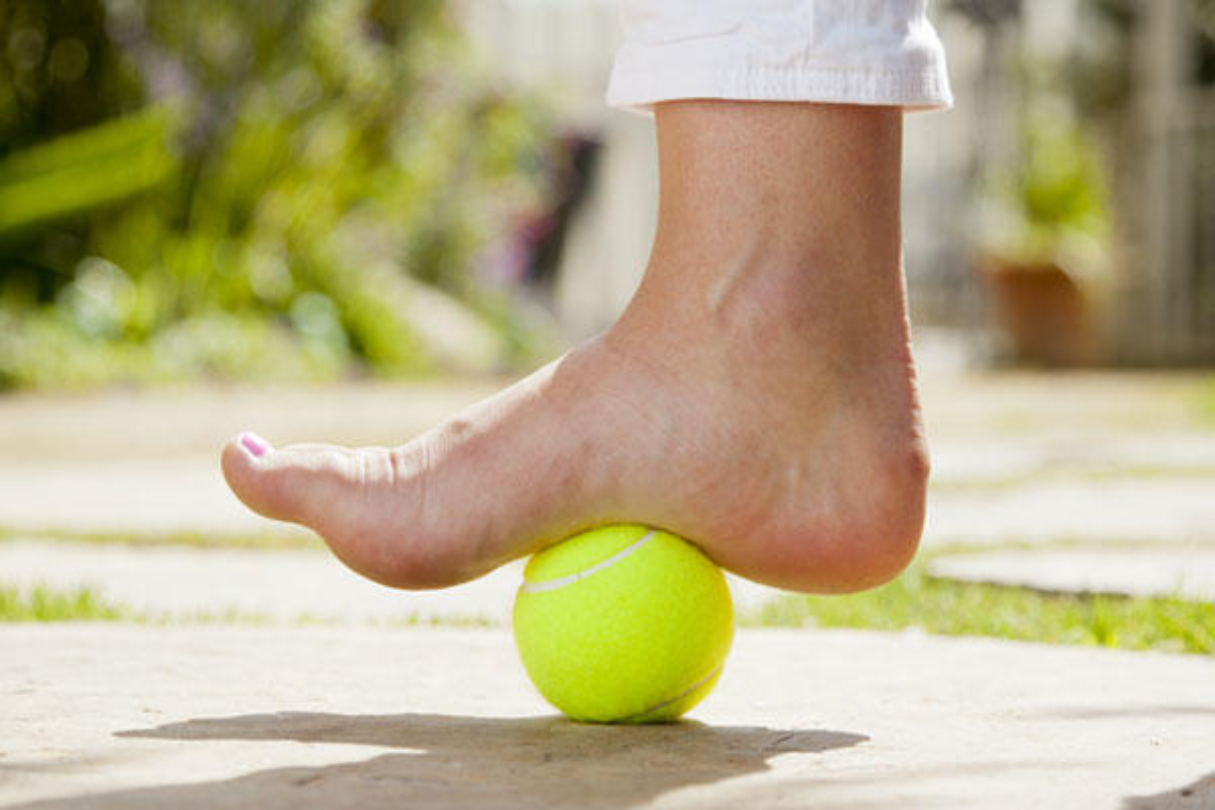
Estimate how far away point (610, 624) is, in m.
1.317
